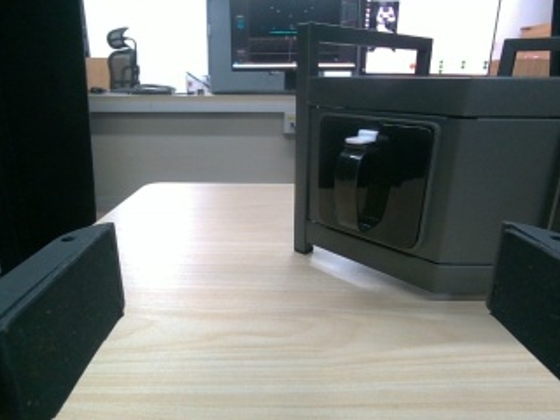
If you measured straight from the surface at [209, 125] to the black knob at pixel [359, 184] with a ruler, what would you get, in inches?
Close to 57.3 inches.
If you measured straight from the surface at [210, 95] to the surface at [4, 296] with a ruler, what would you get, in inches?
Close to 63.1 inches.
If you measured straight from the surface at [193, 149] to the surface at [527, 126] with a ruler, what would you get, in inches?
Close to 59.7 inches.
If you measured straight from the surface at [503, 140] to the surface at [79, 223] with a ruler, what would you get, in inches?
Close to 54.0 inches.
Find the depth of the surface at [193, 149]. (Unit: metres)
About 1.617 metres from the camera.
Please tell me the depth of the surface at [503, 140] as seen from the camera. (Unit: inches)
The surface at [503, 140] sits about 8.0 inches away.
